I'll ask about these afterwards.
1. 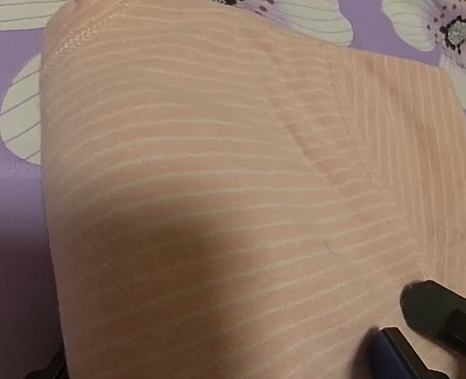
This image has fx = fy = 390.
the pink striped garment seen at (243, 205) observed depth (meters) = 0.100
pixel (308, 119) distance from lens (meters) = 0.141
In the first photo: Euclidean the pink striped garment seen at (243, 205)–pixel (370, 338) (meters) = 0.057
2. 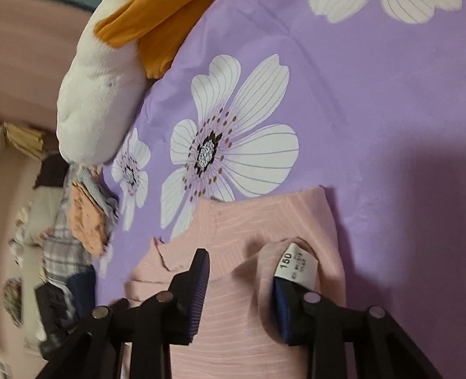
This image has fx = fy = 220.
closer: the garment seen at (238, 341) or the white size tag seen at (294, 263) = white size tag
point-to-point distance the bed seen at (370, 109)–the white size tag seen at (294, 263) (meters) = 0.104
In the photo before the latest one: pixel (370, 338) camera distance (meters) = 0.108
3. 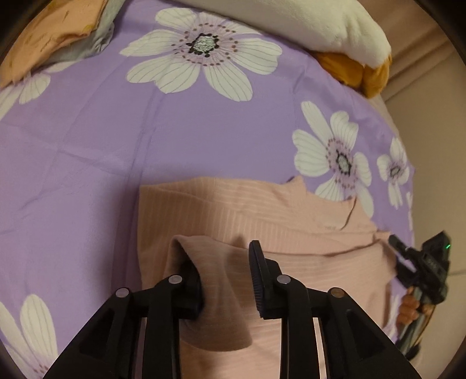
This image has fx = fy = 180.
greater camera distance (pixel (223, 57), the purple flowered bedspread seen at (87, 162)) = pixel (223, 57)
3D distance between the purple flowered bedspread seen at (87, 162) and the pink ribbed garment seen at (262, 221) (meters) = 0.171
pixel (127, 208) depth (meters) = 0.124
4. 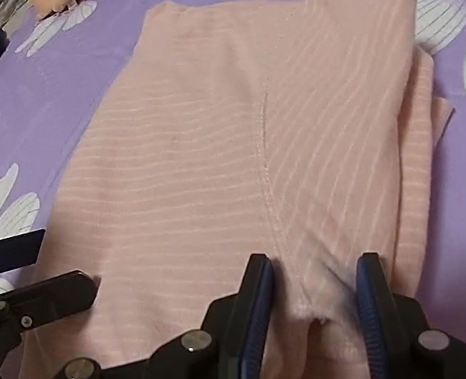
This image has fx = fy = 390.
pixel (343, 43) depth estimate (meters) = 0.154
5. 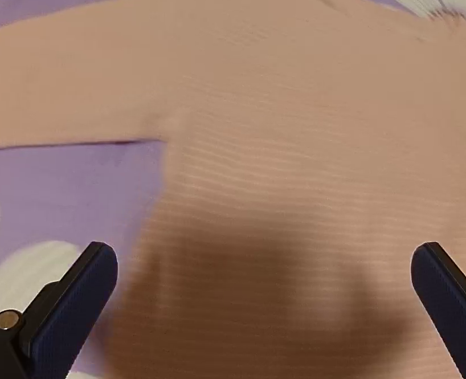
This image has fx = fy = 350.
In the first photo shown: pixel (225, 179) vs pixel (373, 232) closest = pixel (225, 179)
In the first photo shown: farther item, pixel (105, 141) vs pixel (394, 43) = pixel (394, 43)
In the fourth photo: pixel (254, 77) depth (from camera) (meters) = 0.179
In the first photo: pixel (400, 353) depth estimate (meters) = 0.090
